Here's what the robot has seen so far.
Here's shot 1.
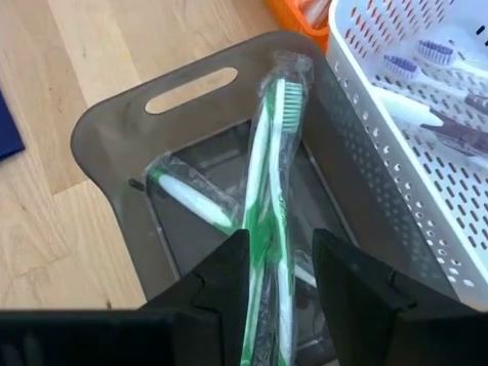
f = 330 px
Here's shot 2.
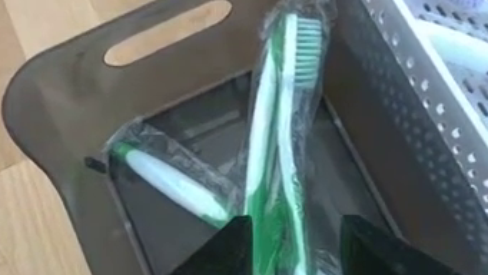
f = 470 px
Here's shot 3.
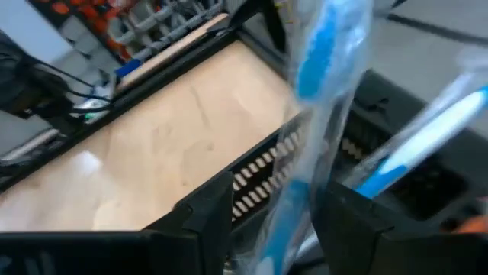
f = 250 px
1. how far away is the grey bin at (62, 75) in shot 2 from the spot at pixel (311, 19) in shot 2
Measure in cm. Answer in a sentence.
Taking depth into account, the spot at pixel (311, 19) in shot 2 and the grey bin at (62, 75) in shot 2 are 10.3 centimetres apart.
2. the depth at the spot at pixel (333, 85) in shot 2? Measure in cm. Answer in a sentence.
Looking through the camera, the spot at pixel (333, 85) in shot 2 is about 24.3 centimetres away.
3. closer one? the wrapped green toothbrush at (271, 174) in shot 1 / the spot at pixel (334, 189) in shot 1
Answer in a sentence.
When the wrapped green toothbrush at (271, 174) in shot 1 and the spot at pixel (334, 189) in shot 1 are compared by distance to the camera, the closer is the wrapped green toothbrush at (271, 174) in shot 1.
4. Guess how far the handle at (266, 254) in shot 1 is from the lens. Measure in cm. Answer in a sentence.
The handle at (266, 254) in shot 1 appears at a camera distance of 20.5 centimetres.
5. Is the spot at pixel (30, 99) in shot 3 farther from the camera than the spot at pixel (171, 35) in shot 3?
No.
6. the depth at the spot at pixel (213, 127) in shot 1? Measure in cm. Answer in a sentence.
Seen from the camera, the spot at pixel (213, 127) in shot 1 lies at a depth of 23.8 centimetres.
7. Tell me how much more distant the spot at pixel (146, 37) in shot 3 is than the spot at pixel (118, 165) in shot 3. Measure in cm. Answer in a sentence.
The front-to-back separation from the spot at pixel (118, 165) in shot 3 back to the spot at pixel (146, 37) in shot 3 is 152.0 centimetres.
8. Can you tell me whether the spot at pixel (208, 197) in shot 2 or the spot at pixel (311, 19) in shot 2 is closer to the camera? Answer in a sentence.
Of the spot at pixel (208, 197) in shot 2 and the spot at pixel (311, 19) in shot 2, the camera is closer to the spot at pixel (311, 19) in shot 2.
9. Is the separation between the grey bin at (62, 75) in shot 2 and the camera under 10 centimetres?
No.
